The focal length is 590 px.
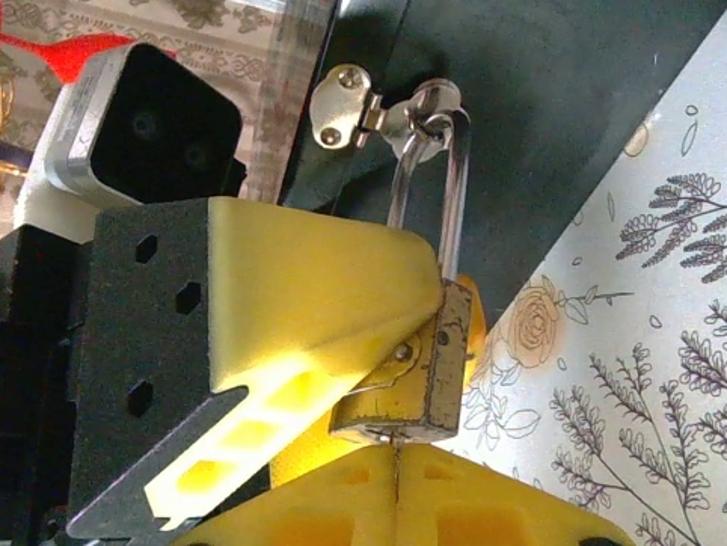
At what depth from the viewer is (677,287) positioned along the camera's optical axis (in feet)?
0.428

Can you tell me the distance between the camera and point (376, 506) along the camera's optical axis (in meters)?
0.072

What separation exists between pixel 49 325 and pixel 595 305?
0.432ft

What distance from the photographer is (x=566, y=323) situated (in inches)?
6.69

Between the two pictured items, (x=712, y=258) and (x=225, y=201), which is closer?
(x=225, y=201)

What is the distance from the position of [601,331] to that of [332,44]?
0.327 ft

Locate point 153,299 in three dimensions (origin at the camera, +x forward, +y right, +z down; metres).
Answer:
(0.099, -0.035, 0.004)

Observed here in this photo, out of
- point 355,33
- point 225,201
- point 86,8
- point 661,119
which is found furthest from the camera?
point 86,8

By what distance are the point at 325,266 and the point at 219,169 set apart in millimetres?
95

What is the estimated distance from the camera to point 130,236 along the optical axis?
108 mm

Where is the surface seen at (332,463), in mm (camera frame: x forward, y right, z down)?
(84, -4, 27)

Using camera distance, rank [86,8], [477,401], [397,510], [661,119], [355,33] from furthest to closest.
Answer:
[86,8] → [477,401] → [661,119] → [355,33] → [397,510]

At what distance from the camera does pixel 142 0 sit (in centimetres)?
74.6

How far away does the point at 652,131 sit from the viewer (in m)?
0.145

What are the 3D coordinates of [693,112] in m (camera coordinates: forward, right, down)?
(0.132, 0.077, -0.037)

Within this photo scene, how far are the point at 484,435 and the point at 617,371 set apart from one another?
0.071 m

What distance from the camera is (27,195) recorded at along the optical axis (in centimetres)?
15.4

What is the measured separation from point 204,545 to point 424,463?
32 mm

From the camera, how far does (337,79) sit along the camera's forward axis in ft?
0.402

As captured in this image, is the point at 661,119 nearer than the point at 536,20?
No

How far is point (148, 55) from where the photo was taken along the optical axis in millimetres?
155

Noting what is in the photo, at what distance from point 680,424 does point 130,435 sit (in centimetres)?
11.0

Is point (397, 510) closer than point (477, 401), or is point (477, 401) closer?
point (397, 510)
